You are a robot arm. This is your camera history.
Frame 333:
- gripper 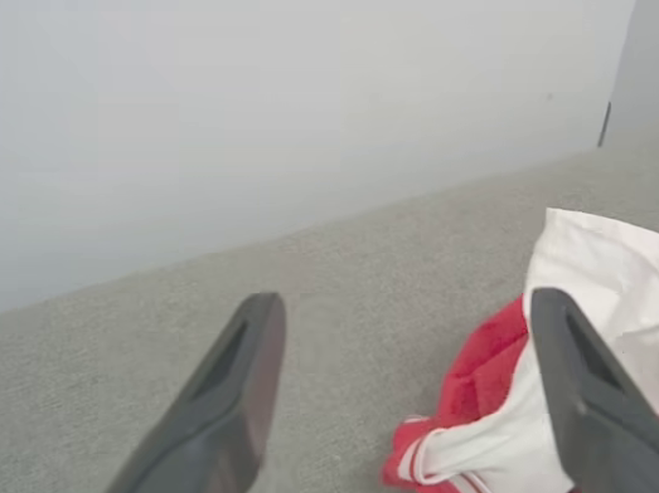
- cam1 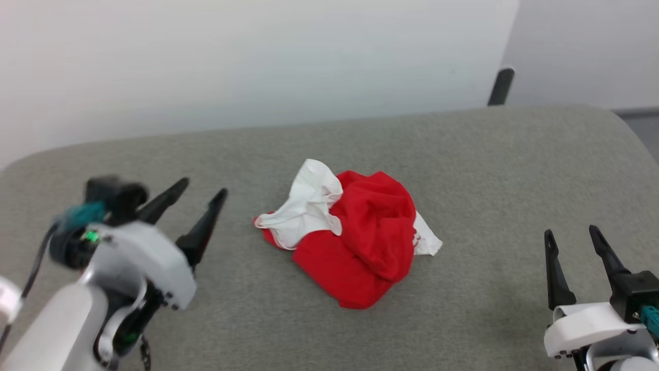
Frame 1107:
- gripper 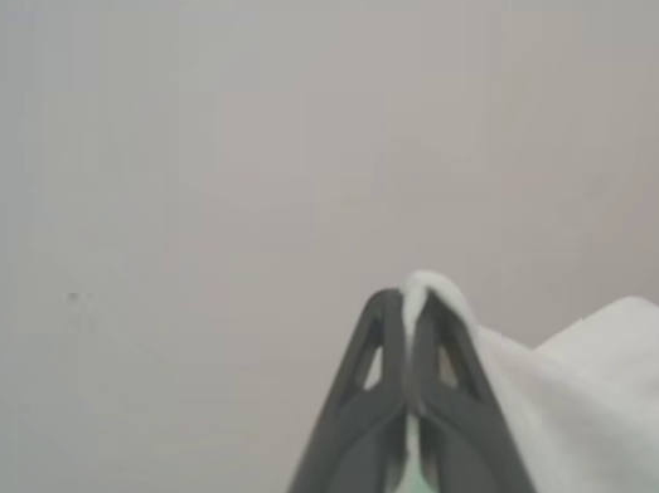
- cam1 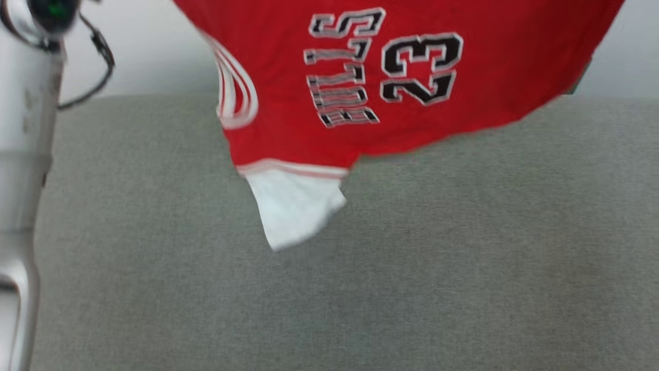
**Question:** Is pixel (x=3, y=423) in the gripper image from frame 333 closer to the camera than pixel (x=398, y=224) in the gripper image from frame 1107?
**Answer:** Yes

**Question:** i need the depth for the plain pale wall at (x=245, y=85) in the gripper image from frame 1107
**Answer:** ~388 millimetres

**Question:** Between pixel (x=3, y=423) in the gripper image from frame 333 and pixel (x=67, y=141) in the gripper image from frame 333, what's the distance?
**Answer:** ~233 millimetres

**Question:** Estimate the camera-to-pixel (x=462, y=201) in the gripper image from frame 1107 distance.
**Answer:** ~432 millimetres

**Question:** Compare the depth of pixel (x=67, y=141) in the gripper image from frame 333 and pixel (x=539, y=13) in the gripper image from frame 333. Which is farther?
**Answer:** Pixel (x=539, y=13) in the gripper image from frame 333

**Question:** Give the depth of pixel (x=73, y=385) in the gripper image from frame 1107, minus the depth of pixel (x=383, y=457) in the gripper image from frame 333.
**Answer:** 168 millimetres

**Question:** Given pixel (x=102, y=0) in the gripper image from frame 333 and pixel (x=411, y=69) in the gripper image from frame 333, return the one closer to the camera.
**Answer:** Pixel (x=102, y=0) in the gripper image from frame 333

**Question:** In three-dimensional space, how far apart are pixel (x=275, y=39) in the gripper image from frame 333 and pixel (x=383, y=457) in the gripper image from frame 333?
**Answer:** ~345 millimetres

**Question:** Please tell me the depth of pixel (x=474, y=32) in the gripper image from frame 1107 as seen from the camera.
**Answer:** ~397 millimetres

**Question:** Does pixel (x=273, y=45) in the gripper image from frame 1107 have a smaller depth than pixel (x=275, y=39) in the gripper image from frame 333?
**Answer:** Yes

